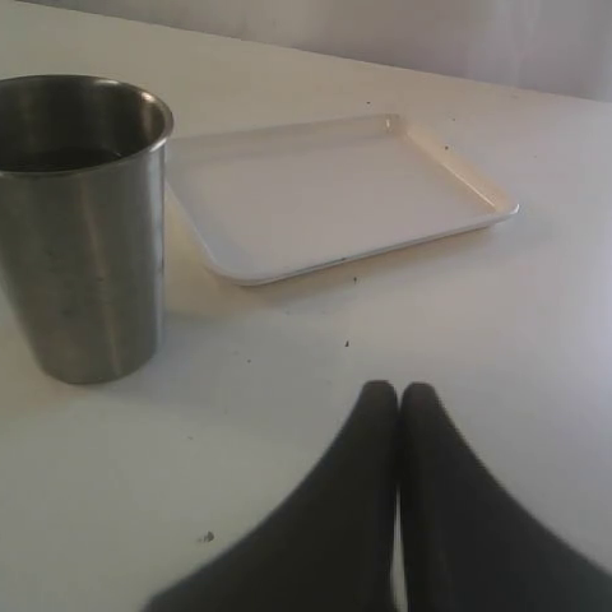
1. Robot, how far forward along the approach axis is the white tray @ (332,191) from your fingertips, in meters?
0.370 meters
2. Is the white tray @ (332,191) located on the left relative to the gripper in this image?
yep
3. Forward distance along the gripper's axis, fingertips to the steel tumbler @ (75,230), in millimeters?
133 millimeters
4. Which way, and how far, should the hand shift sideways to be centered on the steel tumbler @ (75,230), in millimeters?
121 millimeters left
